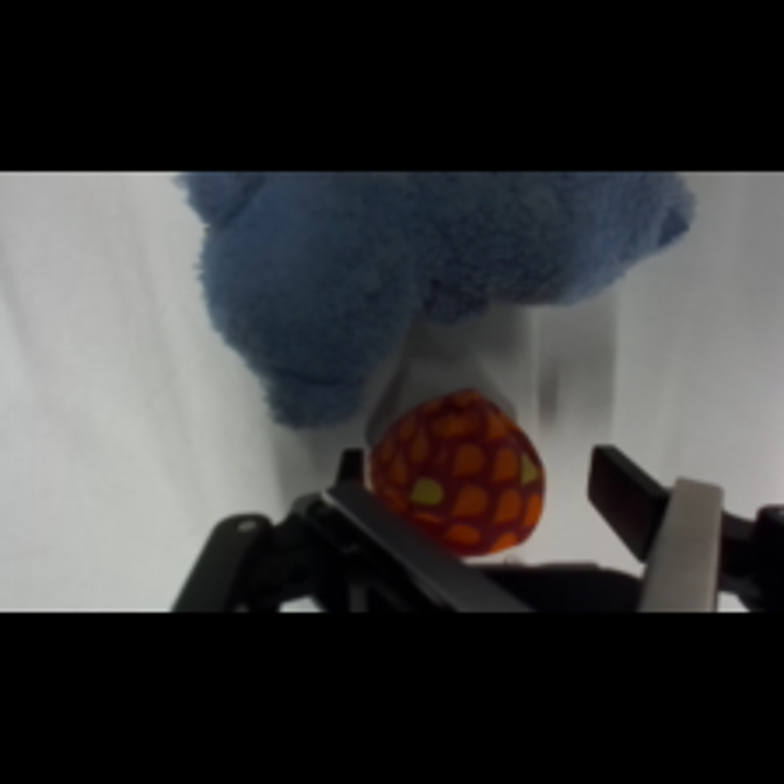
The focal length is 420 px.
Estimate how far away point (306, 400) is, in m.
0.12
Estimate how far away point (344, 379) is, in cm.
11.8
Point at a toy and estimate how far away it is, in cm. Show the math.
Pixel: (460, 470)
Edges: (405, 417), (526, 538)
Apparent size = sqrt((526 - 405)**2 + (538 - 417)**2) = 171 px
Physical size ~ 6.2 cm
Depth = focal length * physical size / apparent size = 420 * 6.2 / 171 = 15.2 cm
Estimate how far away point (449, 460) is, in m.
0.14
